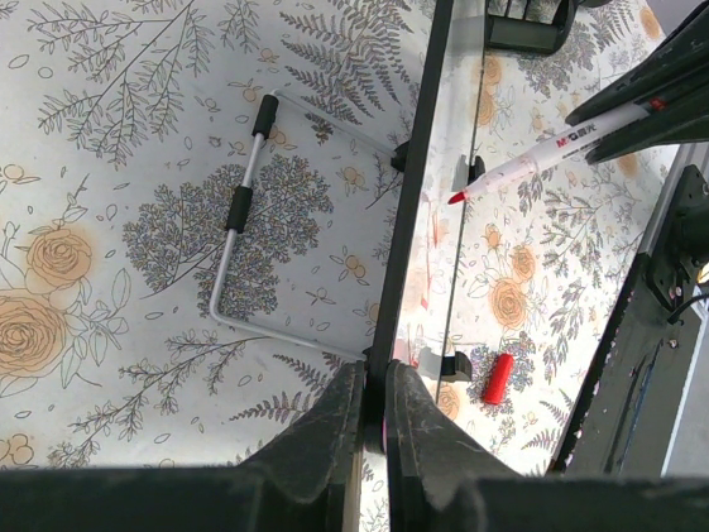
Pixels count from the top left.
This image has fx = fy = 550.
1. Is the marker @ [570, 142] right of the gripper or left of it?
right
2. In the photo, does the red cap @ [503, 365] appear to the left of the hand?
Nope
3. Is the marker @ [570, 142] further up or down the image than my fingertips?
Up
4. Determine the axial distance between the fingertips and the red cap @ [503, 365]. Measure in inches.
5.9
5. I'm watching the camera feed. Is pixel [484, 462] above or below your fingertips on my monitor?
Below
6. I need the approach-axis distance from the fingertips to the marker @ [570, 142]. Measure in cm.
9.6
